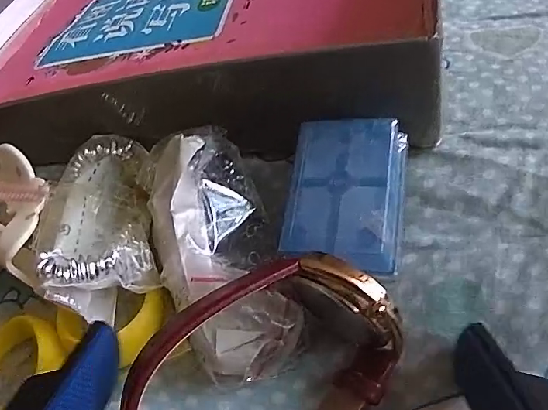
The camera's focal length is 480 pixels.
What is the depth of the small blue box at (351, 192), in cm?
13.2
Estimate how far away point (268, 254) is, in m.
0.132
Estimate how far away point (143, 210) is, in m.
0.142
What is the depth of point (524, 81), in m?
0.154
